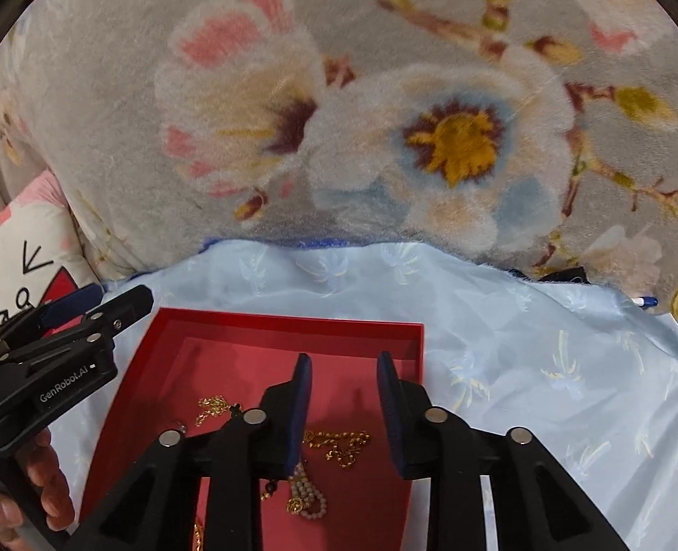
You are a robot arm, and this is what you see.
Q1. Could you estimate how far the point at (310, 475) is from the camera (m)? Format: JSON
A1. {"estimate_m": 0.160}

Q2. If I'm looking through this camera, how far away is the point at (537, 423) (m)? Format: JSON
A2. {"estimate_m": 0.146}

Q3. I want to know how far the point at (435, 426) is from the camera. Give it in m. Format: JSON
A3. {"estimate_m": 0.069}

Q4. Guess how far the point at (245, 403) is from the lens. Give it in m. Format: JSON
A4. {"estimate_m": 0.207}

